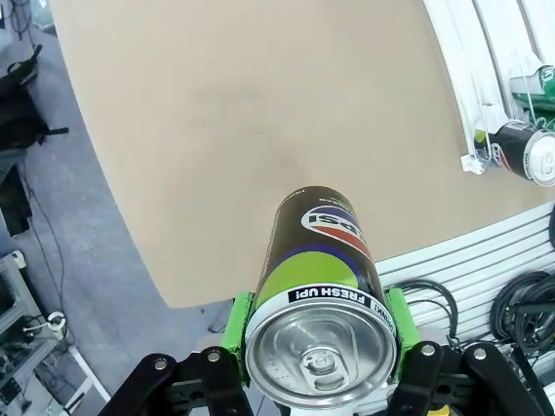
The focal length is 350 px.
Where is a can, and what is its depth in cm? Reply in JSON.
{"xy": [321, 333], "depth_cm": 10.6}
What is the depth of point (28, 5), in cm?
126.9
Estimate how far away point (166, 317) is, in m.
1.683
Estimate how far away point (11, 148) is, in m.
1.338
